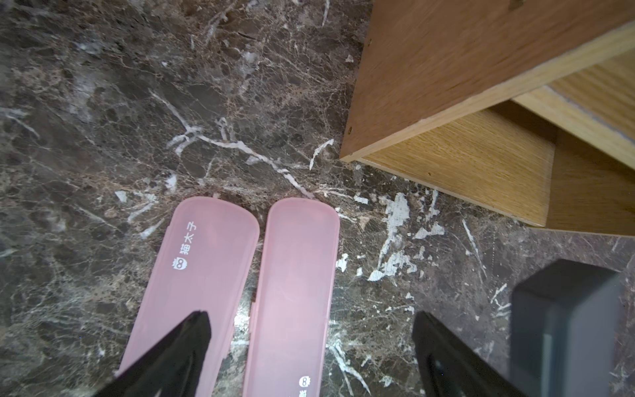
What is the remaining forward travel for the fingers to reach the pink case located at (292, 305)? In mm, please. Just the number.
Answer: 83
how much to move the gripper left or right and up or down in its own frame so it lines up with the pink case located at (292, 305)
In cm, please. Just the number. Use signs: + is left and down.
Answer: (+1.7, +9.3)
